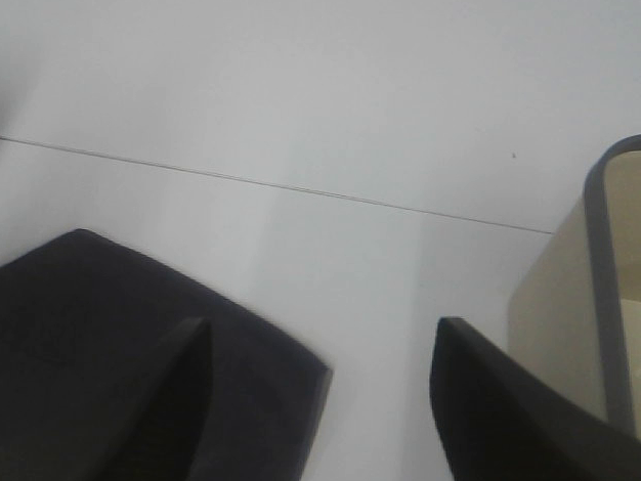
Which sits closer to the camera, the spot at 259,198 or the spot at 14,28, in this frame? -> spot at 259,198
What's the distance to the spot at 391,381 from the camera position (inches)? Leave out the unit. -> 17.7
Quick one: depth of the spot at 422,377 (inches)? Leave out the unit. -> 17.8
